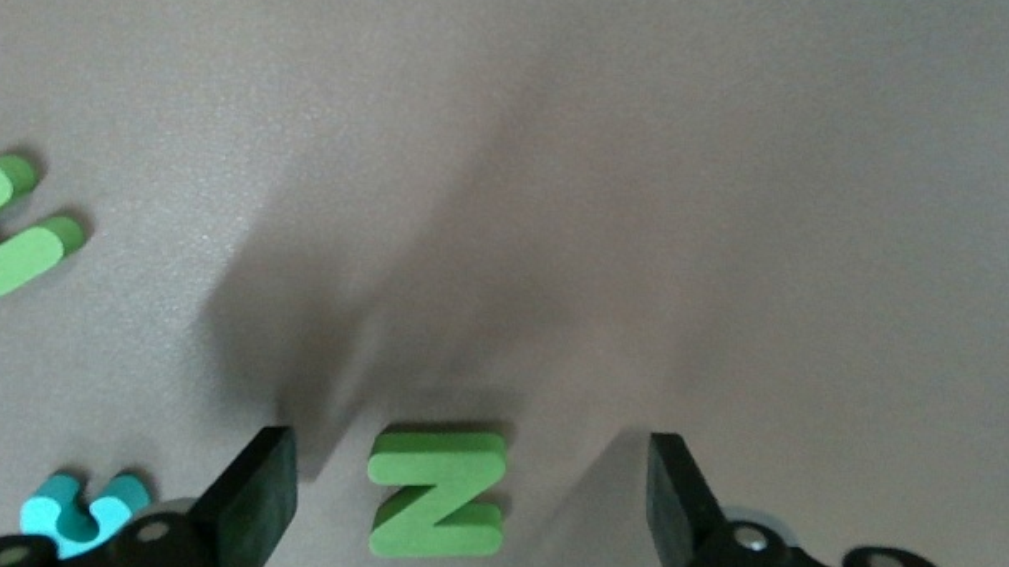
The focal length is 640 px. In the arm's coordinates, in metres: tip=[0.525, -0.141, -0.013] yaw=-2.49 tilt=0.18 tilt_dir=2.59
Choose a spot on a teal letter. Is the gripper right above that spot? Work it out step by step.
Teal letter: at (43, 513)
Spot straight below the gripper: (471, 467)
Error right in the picture ≈ -0.096 m
Error up in the picture ≈ 0.006 m, ignoring height (the point only appears below the landing spot because of the viewpoint)
Picture right, in the arm's axes = (cos(yaw), sin(yaw)) = (cos(-2.49), sin(-2.49)) = (-0.795, -0.606)
Picture up, in the arm's axes = (-sin(yaw), cos(yaw)) = (0.606, -0.795)
Move = error right × picture right + error up × picture up = -0.096 × (-0.795, -0.606) + 0.006 × (0.606, -0.795) = (0.080, 0.053) m
Goal = tip + move = (0.525, -0.141) + (0.080, 0.053) = (0.605, -0.088) m
Length of the move = √(0.080² + 0.053²) = 0.096 m
Lined up (within 0.02 m)? 0.096 ≥ 0.02, so no
